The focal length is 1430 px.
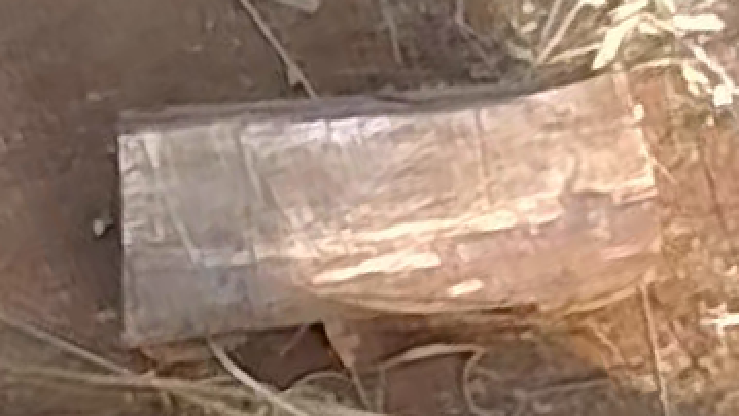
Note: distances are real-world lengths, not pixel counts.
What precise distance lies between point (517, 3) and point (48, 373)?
0.403m

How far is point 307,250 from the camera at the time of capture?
74.6cm

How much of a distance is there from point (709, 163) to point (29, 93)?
43.7 centimetres

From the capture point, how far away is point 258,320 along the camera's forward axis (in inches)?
30.11

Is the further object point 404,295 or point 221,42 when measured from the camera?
point 221,42

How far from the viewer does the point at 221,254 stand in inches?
29.08

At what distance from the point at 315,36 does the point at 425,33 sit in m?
0.073

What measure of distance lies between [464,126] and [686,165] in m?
0.206

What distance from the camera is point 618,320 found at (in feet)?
2.817

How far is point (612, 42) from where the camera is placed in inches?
37.65

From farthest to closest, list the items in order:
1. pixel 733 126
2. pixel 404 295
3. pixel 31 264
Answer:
pixel 733 126
pixel 31 264
pixel 404 295

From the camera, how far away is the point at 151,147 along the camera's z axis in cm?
75.1

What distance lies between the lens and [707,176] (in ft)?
2.997

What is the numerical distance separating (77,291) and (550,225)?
0.281 m

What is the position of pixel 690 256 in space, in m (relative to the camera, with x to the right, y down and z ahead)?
(0.197, 0.030, 0.884)

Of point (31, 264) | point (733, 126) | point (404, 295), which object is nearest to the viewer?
point (404, 295)

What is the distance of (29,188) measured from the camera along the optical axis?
88.0 centimetres

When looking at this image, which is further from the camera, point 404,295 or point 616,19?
point 616,19

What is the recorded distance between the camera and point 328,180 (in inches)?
29.87

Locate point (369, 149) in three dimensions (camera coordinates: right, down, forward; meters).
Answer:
(0.000, -0.031, 0.768)

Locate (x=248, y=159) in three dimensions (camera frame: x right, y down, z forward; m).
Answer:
(-0.065, -0.026, 0.759)

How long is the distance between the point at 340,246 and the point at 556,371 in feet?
0.563

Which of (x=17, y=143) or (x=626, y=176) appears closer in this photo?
(x=626, y=176)
